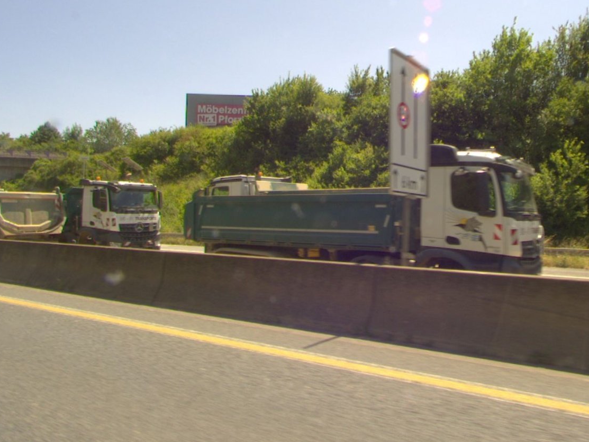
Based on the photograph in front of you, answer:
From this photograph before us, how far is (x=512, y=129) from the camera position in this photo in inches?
1228

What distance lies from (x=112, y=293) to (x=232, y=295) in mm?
2734

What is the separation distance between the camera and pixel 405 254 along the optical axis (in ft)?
39.2

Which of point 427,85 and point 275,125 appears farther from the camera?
point 275,125

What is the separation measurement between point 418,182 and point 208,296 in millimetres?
3588

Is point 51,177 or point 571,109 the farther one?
point 51,177

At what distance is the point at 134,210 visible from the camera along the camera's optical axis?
70.4 ft

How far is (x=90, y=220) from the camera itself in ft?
71.1

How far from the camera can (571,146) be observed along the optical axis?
27.3 metres

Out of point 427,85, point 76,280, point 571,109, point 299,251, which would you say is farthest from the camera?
point 571,109

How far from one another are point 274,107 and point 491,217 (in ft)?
138

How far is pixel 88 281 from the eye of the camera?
1010 centimetres

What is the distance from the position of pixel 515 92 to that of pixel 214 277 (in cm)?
3514

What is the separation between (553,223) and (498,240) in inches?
690

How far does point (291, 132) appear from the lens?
46.9m

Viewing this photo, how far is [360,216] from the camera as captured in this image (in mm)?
10903

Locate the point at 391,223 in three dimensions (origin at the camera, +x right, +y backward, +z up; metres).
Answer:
(1.98, -10.41, -0.04)

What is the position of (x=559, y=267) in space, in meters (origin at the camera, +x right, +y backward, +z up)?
(11.19, -20.67, -1.91)

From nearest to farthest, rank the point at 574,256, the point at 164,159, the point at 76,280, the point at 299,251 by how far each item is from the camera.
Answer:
the point at 76,280, the point at 299,251, the point at 574,256, the point at 164,159

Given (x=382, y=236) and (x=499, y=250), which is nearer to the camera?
(x=499, y=250)

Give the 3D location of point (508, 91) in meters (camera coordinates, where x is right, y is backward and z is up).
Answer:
(13.99, -32.19, 8.19)

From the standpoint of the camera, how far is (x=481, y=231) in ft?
30.7

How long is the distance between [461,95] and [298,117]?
51.3 feet
